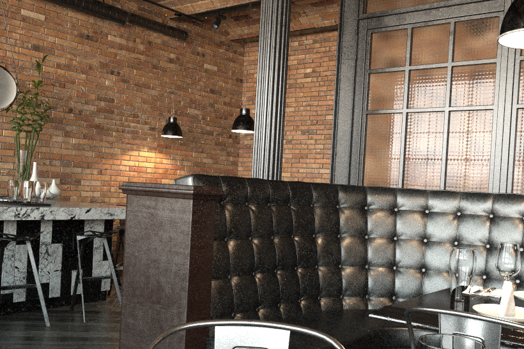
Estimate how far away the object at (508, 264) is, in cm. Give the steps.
Opposite edges: (508, 242), (508, 280)
Actual span: about 14.8 cm
Span in the image = 280 - 242 = 38 px
Focal length: about 570 px
Depth = focal length * actual span / span in the image = 570 * 14.8 / 38 = 222.0 cm
